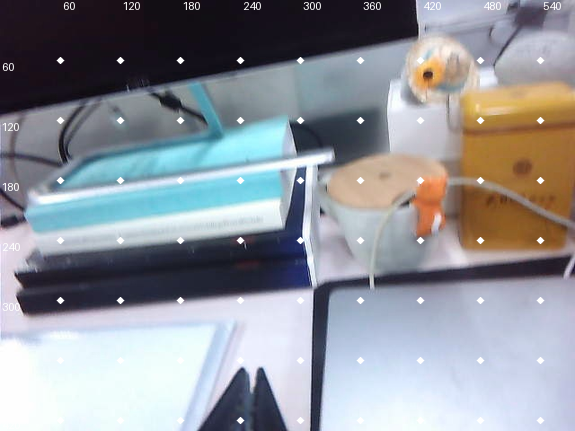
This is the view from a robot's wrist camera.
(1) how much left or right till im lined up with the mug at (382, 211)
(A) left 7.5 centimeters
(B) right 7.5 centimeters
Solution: B
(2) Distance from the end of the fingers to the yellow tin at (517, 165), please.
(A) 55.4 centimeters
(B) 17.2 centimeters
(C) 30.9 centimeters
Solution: C
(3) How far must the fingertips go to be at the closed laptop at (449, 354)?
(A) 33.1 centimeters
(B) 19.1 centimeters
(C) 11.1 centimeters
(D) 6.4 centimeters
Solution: B
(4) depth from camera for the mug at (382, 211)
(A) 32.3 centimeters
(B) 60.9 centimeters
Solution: A
